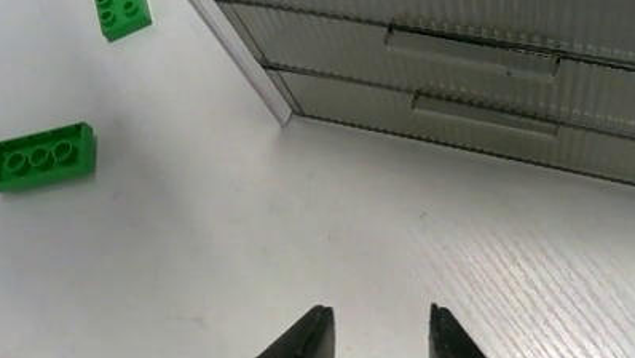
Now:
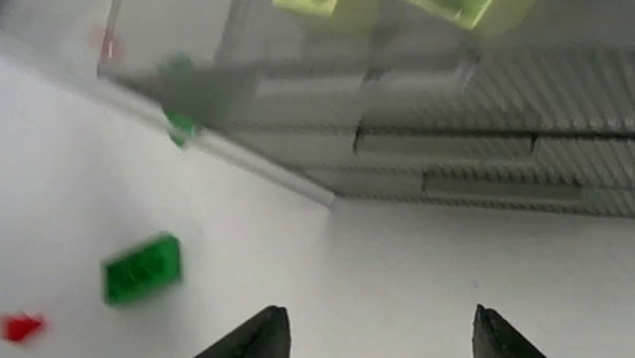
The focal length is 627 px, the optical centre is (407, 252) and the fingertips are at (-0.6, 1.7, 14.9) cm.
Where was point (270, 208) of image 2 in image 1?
[213, 115]
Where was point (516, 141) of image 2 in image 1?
[544, 59]
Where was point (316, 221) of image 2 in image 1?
[264, 138]
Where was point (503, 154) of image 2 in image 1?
[526, 67]
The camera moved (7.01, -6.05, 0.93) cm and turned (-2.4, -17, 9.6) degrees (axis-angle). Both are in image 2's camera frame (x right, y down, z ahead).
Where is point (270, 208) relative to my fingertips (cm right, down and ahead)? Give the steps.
Same point in image 1: (213, 115)
Lens distortion: small
Without the rotation = (213, 115) rotated by (2.4, 17, -9.6) degrees = (382, 113)
Parallax in x = 382 - 270 = 112 px
Pixels from centre = 382 - 407 = -25 px
Depth = (focal length * move right - pixels from centre * move ahead) / parallax = (627 * 7.01 - (-25) * 0.93) / 112 = (4395.27 - (-23.25)) / 112 = 4418.52 / 112 = 39.5 cm
Right of the camera = (x - centre x) * depth / focal length = (270 - 407) * 39.5 / 627 = -8.6 cm
Down from the camera = (y - centre y) * depth / focal length = (208 - 252) * 39.5 / 627 = -2.8 cm
From the fingertips = (right, down, depth) - fingertips = (-8.6, -2.8, 39.5) - (-0.6, 1.7, 14.9) = (-8.0, -4.5, 24.6) cm
Between the fingers? no
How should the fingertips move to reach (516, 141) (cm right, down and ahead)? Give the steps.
Same point in image 1: (544, 59)
Lens distortion: small
Without the rotation = (544, 59) rotated by (2.4, 17, -9.6) degrees = (719, -33)
Parallax in x = 719 - 516 = 203 px
Pixels from centre = 719 - 407 = 312 px
Depth = (focal length * move right - pixels from centre * move ahead) / parallax = (627 * 7.01 - 312 * 0.93) / 203 = (4395.27 - 290.16) / 203 = 4105.11 / 203 = 20.2 cm
Right of the camera = (x - centre x) * depth / focal length = (516 - 407) * 20.2 / 627 = 3.5 cm
Down from the camera = (y - centre y) * depth / focal length = (141 - 252) * 20.2 / 627 = -3.6 cm
From the fingertips = (right, down, depth) - fingertips = (3.5, -3.6, 20.2) - (-0.6, 1.7, 14.9) = (4.1, -5.3, 5.3) cm
Between the fingers? no
